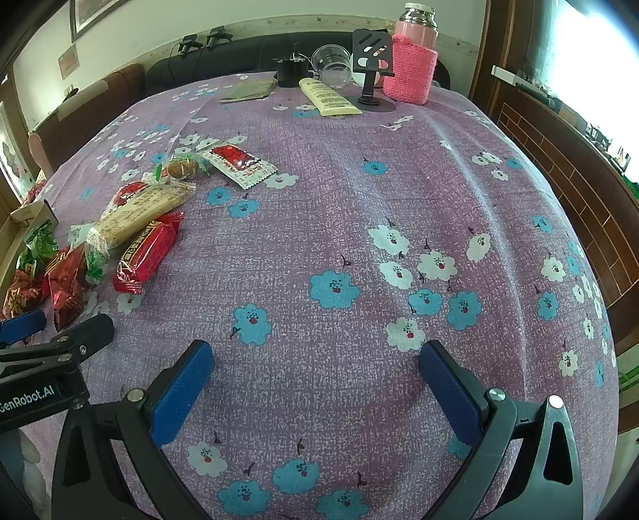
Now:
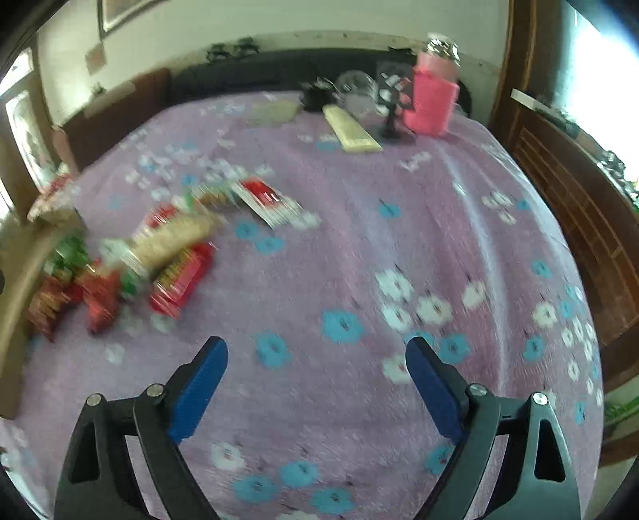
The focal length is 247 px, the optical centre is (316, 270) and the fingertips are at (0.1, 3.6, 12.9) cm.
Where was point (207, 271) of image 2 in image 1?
[175, 242]
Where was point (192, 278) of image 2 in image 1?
[159, 251]
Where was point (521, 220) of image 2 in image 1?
[514, 177]
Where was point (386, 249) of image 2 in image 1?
[375, 204]
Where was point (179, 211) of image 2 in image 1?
[146, 185]
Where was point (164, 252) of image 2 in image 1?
[129, 226]
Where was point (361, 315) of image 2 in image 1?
[354, 274]
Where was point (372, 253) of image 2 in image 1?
[361, 208]
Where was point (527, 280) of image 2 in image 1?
[530, 235]
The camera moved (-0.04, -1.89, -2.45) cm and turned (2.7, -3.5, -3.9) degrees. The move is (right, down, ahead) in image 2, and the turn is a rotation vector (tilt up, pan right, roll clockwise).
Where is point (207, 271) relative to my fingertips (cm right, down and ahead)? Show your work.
Match in image 1: (175, 242)
Lens distortion: too large to triangulate
Depth by eye ~ 18.1 cm
Right of the camera ~ -8.6 cm
Down from the camera ~ 0.1 cm
Offset = (right, down, depth) - fingertips = (-8.6, 0.1, 18.1) - (0.1, 3.6, 12.9) = (-8.7, -3.5, 5.2) cm
Is that point where the fingertips would close? no
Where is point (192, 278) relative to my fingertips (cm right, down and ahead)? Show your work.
Match in image 1: (159, 251)
Lens distortion: too large to triangulate
Depth by eye ~ 16.4 cm
Right of the camera ~ -9.1 cm
Down from the camera ~ 0.6 cm
Offset = (right, down, depth) - fingertips = (-9.1, 0.6, 16.4) - (0.1, 3.6, 12.9) = (-9.2, -3.0, 3.5) cm
Is that point where the fingertips would close? no
